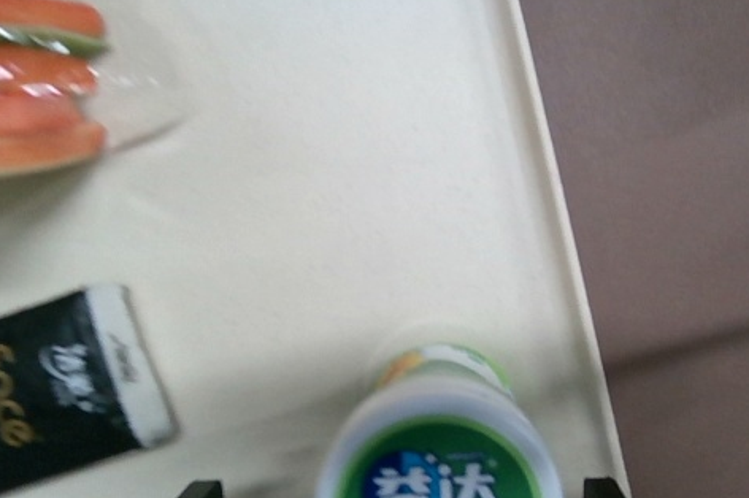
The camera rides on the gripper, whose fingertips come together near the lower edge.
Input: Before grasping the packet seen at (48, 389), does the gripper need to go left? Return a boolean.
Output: True
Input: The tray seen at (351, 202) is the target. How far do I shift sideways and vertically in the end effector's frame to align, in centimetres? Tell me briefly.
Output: Shift 2.4 centimetres to the left and 7.1 centimetres up.
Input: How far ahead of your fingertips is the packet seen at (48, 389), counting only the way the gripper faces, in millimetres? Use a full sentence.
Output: In the pointing direction, the distance still to close between the jaws and the packet seen at (48, 389) is 34 millimetres.
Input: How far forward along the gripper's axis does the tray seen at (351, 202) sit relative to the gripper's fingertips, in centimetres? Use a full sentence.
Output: The gripper's remaining advance to be level with the tray seen at (351, 202) is 6.4 centimetres.
